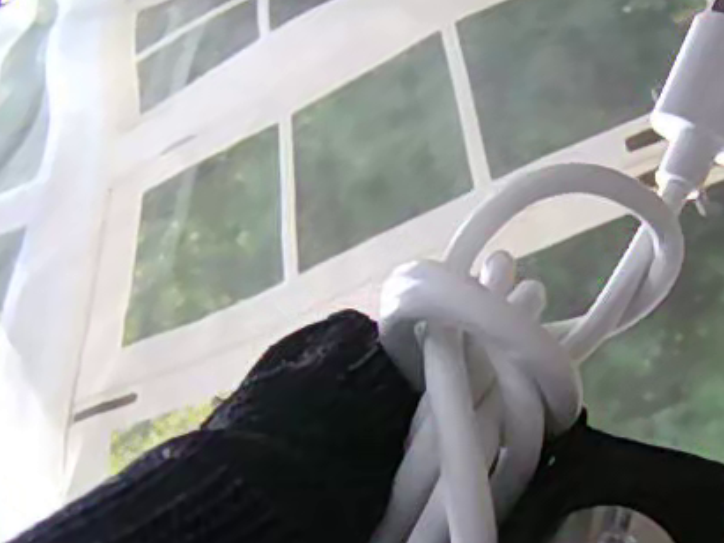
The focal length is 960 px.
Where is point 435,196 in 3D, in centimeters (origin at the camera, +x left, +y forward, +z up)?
(-5.4, 68.6, 5.1)

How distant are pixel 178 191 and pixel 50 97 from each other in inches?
10.26

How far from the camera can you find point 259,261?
0.74 m

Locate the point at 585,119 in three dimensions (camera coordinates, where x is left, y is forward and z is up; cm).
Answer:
(-15.5, 65.9, 10.3)

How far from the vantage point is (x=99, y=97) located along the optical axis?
975mm

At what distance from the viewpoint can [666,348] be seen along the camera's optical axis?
545mm

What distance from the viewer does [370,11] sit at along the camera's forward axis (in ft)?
2.79

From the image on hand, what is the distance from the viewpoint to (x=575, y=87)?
0.68 meters

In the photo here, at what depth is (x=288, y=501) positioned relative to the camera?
0.08 metres

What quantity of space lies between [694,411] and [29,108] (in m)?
0.75

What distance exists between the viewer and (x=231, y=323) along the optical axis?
2.354ft

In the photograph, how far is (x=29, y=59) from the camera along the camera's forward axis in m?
1.08

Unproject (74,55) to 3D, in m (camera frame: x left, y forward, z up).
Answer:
(0.280, 1.042, 0.211)

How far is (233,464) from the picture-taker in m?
0.08

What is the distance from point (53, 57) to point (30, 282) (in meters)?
0.30
